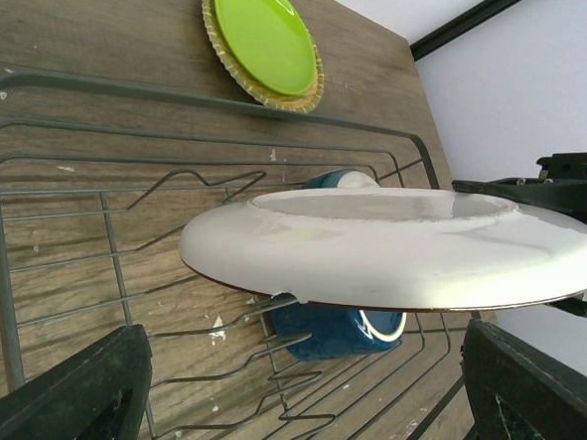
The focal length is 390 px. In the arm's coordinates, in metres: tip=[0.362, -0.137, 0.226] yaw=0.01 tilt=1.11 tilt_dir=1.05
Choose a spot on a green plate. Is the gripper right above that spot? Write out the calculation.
Green plate: pixel (265, 33)
Spot straight below the gripper: (56, 374)
Error right in the image ≈ 0.124 m
Error up in the image ≈ 0.369 m
Image right, in the arm's axes = (cos(yaw), sin(yaw)) = (cos(0.01), sin(0.01)) = (1.000, 0.010)
Image up, in the arm's axes = (-sin(yaw), cos(yaw)) = (-0.010, 1.000)
Move = error right × image right + error up × image up = 0.124 × (1.000, 0.010) + 0.369 × (-0.010, 1.000) = (0.120, 0.370) m
New position = tip + move = (0.362, -0.137) + (0.120, 0.370) = (0.482, 0.233) m
Length of the move = √(0.120² + 0.370²) = 0.389 m
Lined up (within 0.02 m)? 0.389 ≥ 0.02, so no
